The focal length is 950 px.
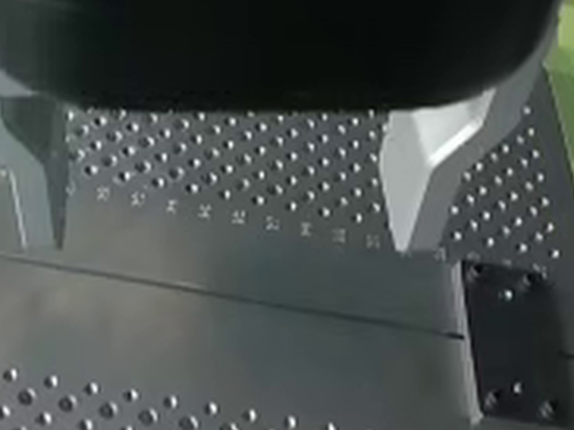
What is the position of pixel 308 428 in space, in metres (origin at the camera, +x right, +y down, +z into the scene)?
(0.010, 0.106, 0.480)

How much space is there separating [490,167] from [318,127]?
0.369 feet

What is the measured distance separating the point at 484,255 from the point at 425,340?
0.254ft

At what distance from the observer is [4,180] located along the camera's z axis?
1.711 feet

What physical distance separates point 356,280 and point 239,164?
100 mm

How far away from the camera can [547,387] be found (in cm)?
53.1

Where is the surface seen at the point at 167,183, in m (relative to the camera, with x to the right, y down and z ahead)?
(-0.069, -0.018, 0.552)

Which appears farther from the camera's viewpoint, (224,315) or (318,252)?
(318,252)

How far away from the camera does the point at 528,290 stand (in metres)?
0.569

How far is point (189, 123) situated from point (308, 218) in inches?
3.76

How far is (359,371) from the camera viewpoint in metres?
0.509

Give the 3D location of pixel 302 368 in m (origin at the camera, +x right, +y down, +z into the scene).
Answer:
(0.008, 0.079, 0.500)

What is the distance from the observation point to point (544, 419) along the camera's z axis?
0.517 meters

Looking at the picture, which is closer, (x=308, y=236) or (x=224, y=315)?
(x=224, y=315)

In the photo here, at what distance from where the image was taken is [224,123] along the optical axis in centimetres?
59.4

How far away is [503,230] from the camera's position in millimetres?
598

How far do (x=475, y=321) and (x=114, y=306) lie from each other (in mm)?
199

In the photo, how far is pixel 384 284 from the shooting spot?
54.9cm

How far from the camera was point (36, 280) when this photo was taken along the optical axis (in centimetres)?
48.8

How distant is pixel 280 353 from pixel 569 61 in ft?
1.146
